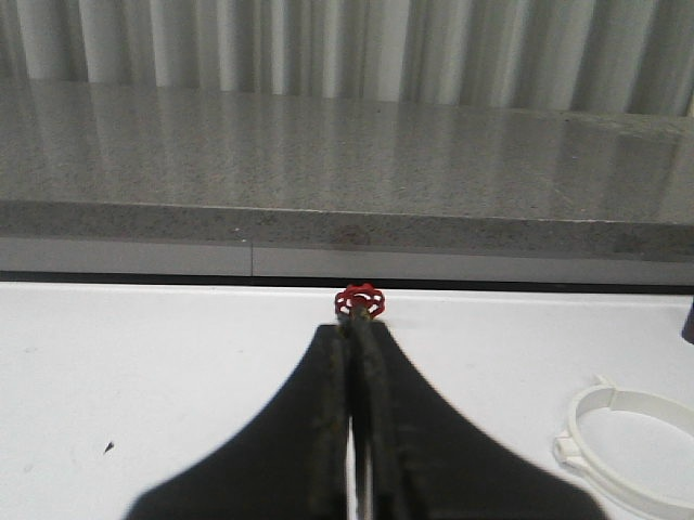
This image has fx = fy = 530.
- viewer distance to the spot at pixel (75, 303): 0.547m.
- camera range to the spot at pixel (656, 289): 0.649m.
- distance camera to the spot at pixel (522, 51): 1.067m.
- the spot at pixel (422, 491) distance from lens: 0.060m.
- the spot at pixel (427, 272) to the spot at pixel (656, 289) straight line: 0.284m.
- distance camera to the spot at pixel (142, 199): 0.559m.
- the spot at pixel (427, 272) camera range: 0.614m.
